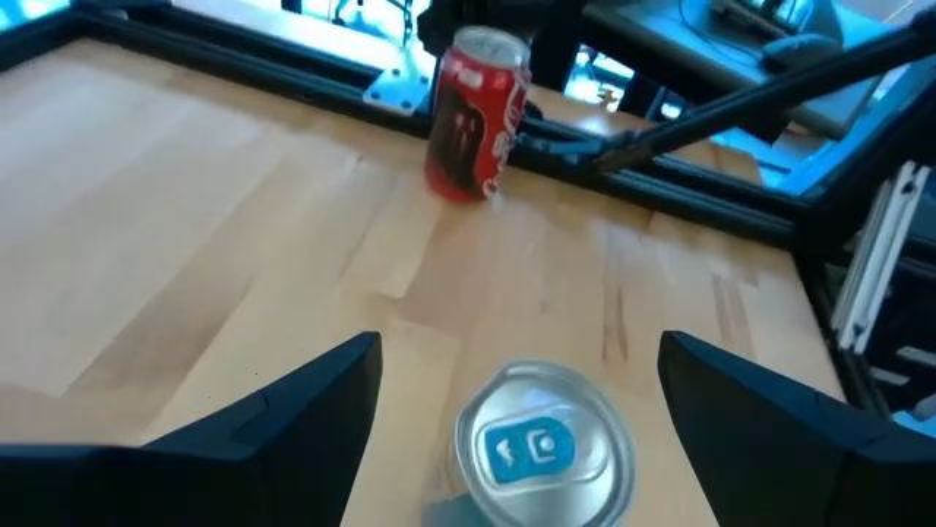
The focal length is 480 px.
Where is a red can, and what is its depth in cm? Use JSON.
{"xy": [483, 82], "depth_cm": 31.8}
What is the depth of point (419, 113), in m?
0.441
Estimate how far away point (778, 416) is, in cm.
6.8
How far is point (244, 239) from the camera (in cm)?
32.7
